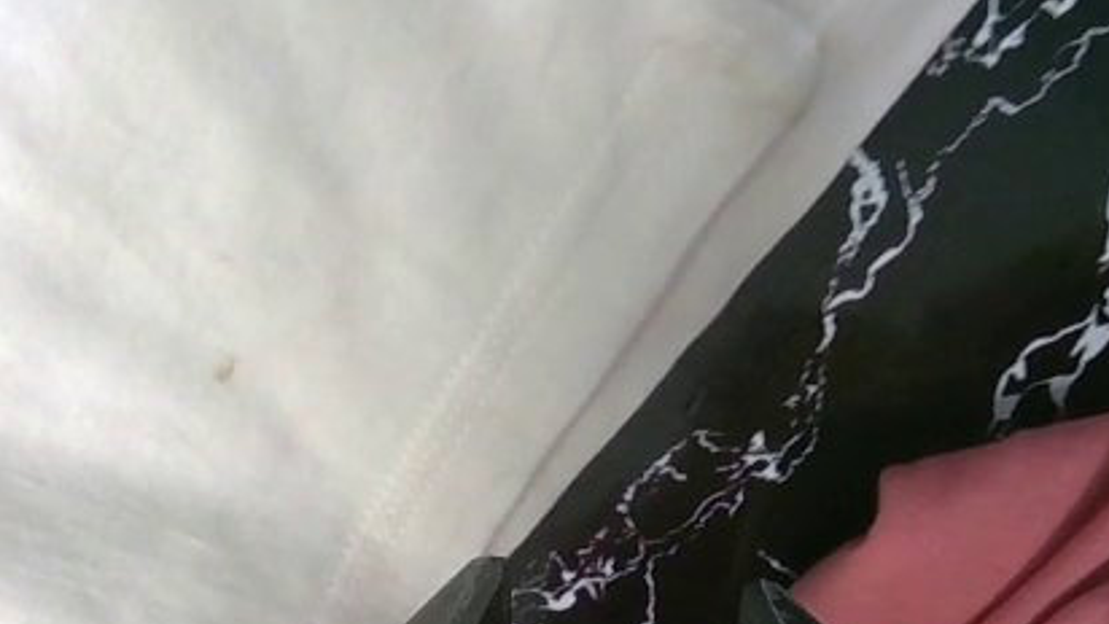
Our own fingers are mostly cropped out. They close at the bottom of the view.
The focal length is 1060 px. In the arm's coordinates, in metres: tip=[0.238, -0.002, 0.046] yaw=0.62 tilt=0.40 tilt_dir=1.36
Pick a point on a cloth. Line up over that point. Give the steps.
Cloth: at (240, 160)
Spot straight below the gripper: (555, 455)
Error right in the picture ≈ -0.039 m
Error up in the picture ≈ 0.055 m
Picture right, in the arm's axes = (cos(yaw), sin(yaw)) = (cos(0.62), sin(0.62)) = (0.814, 0.581)
Picture up, in the arm's axes = (-sin(yaw), cos(yaw)) = (-0.581, 0.814)
Move = error right · picture right + error up · picture up = -0.039 · (0.814, 0.581) + 0.055 · (-0.581, 0.814) = (-0.064, 0.022) m
Target = tip + move = (0.238, -0.002) + (-0.064, 0.022) = (0.174, 0.020) m
Distance to move = √((-0.064)² + 0.022²) = 0.068 m
Lined up before the move (within 0.02 m)? 0.068 ≥ 0.02, so no
